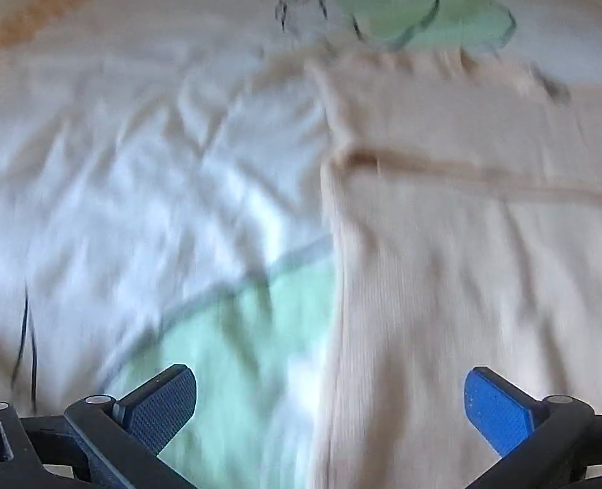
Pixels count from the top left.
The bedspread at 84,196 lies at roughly 0.250m from the camera.
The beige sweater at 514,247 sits 0.242m from the camera.
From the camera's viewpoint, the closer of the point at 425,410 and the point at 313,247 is the point at 425,410.
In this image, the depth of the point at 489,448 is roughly 0.169m.
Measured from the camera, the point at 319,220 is 0.248m away.
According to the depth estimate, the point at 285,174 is 0.274m from the camera.
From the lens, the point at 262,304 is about 0.213m away.
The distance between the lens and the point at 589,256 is 0.241m.
